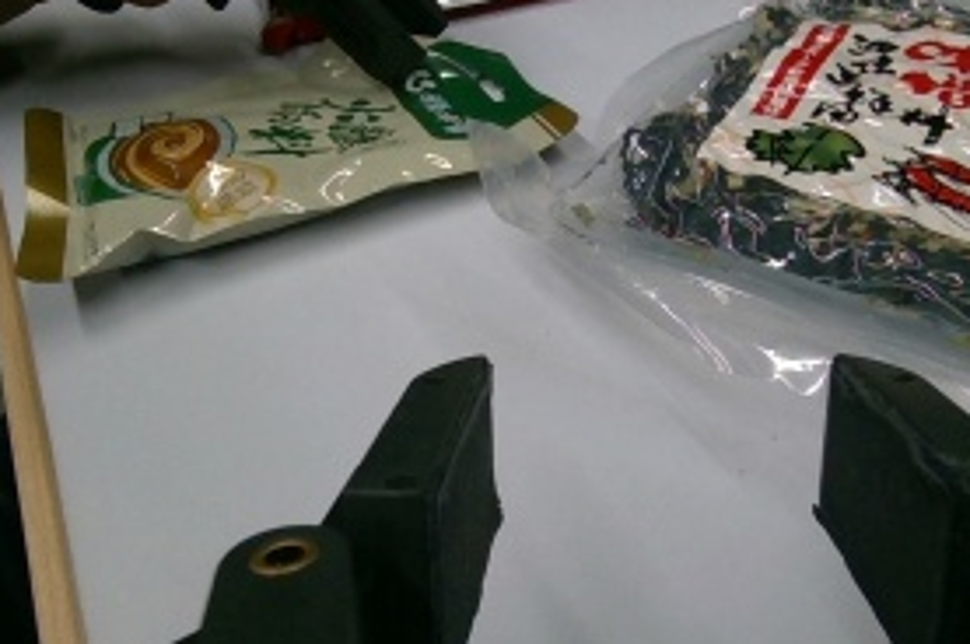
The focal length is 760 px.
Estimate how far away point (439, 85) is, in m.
0.296
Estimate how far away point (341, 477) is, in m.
0.186
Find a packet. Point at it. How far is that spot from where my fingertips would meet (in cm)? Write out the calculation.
Where the fingertips would meet: at (654, 401), depth ≈ 11.2 cm
Packet: at (180, 176), depth ≈ 25.9 cm
Ahead = object depth - fingertip depth = 25.9 - 11.2 = 14.7 cm
Right of the fingertips ≈ -15.0 cm
Down from the fingertips ≈ -6.8 cm
Distance = √(ahead² + right² + down²) = √(14.7² + (-15.0)² + (-6.8)²) = 22.1 cm
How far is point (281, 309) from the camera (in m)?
0.228
